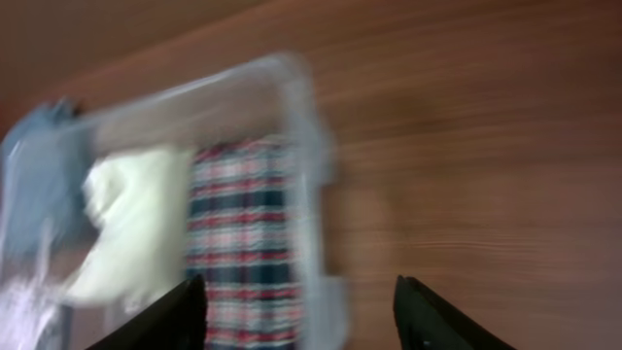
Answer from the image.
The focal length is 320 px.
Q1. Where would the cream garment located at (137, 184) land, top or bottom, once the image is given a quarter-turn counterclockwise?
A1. bottom

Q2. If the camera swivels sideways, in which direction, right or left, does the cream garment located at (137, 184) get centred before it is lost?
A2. left

